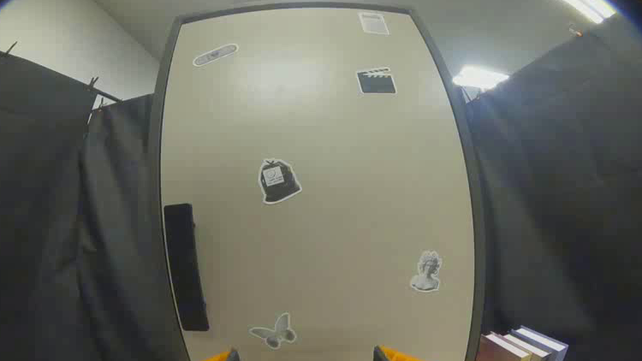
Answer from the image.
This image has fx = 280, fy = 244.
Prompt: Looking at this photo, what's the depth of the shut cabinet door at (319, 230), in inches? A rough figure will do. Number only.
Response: 11

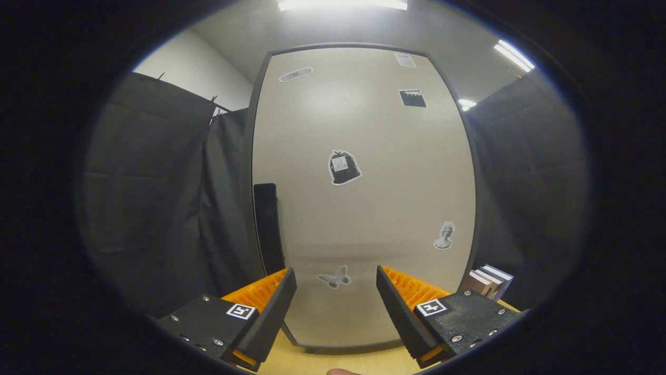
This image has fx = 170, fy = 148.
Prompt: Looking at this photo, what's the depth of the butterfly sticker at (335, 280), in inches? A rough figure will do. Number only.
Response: 9

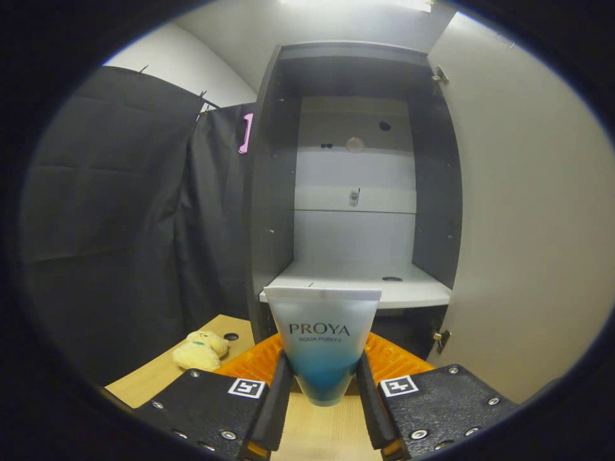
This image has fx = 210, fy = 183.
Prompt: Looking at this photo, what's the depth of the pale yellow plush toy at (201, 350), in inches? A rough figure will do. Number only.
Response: 16

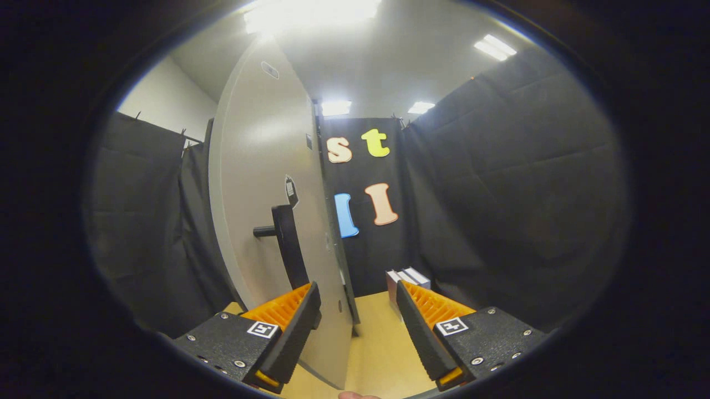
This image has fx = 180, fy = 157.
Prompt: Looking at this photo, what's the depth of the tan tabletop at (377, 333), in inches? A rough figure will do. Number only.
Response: 21

